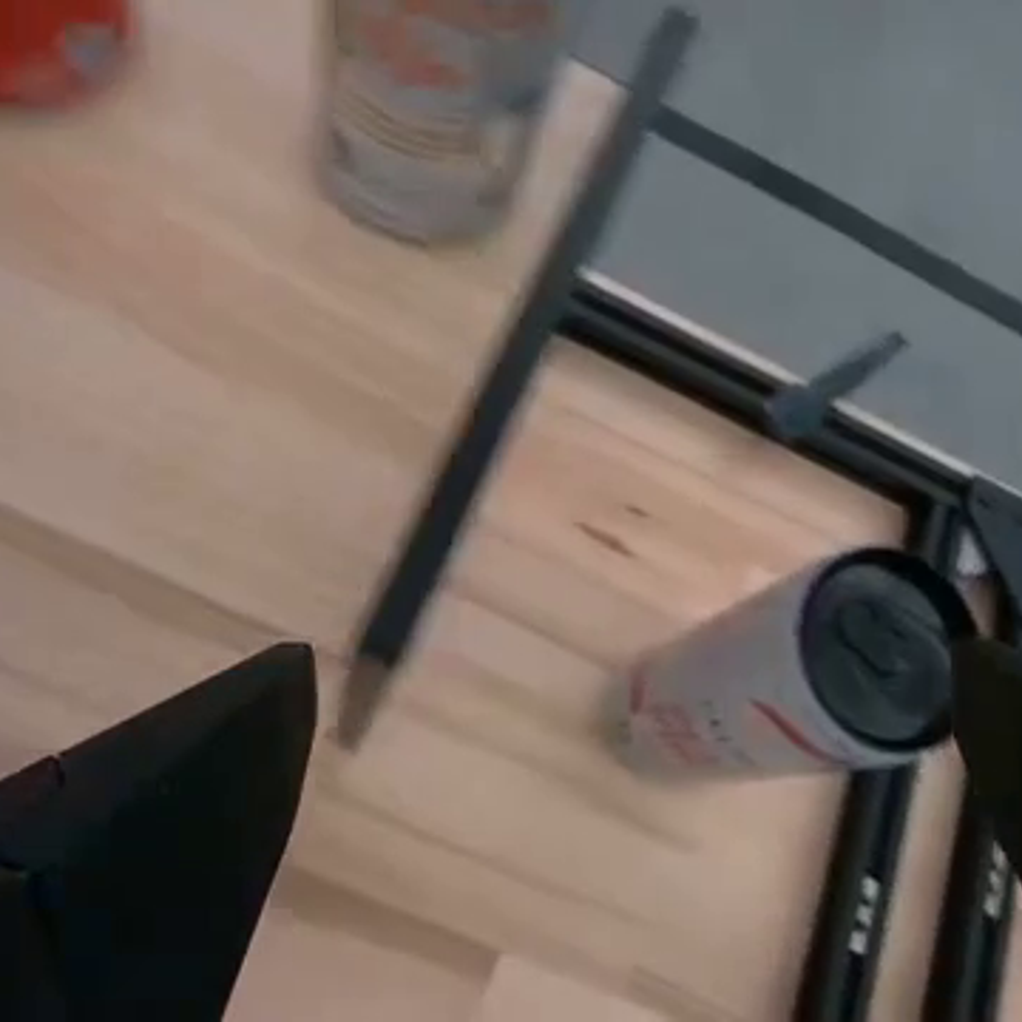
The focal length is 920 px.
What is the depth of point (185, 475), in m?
0.213
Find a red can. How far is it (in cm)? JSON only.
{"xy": [1, 52], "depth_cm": 20.9}
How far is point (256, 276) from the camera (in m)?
0.234
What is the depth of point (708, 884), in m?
0.362
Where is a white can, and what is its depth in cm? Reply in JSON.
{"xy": [801, 685], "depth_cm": 23.2}
